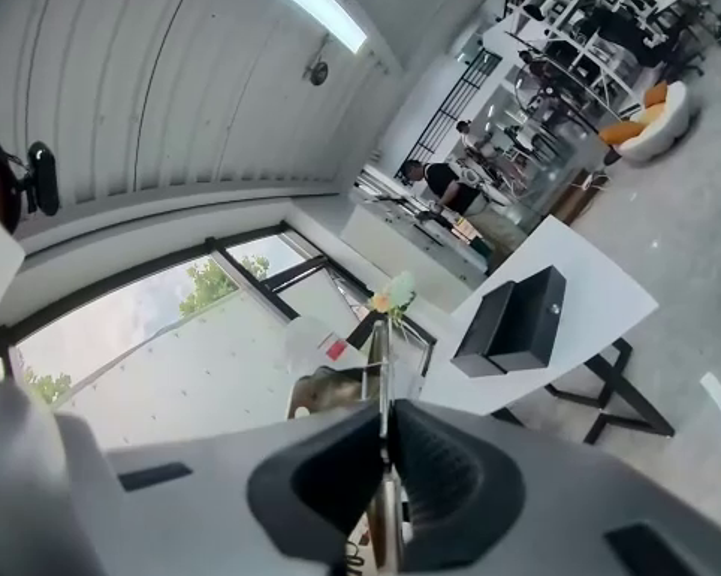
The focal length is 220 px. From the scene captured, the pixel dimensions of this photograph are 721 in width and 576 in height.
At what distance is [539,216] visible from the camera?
7.233ft

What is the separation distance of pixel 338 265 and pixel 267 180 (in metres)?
1.263

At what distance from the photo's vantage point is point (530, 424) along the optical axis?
93.0cm

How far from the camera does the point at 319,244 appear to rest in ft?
8.066

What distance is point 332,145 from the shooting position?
2779 millimetres

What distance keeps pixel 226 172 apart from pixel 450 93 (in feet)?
22.272

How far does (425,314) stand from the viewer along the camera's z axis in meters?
0.805

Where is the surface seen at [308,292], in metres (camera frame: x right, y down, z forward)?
(-0.493, 0.043, 2.147)

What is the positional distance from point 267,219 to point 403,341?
197.6 centimetres

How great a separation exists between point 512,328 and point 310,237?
2.342 m

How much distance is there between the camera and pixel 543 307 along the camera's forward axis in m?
0.360

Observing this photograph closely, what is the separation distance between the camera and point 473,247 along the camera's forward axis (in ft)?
9.955

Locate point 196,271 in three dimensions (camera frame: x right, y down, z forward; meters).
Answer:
(-1.349, -0.134, 1.680)

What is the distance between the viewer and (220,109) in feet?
4.479

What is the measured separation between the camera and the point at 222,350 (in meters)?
1.327

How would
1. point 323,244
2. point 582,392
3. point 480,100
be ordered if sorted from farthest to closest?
1. point 480,100
2. point 323,244
3. point 582,392

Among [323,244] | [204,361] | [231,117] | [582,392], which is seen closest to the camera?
[582,392]

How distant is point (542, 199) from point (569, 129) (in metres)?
1.794

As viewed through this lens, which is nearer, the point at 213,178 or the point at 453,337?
the point at 453,337

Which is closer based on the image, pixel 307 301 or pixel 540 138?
pixel 307 301

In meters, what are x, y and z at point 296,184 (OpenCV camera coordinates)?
(-0.808, -1.274, 2.652)

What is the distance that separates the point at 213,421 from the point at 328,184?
10.358 ft

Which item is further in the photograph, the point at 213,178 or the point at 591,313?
the point at 213,178
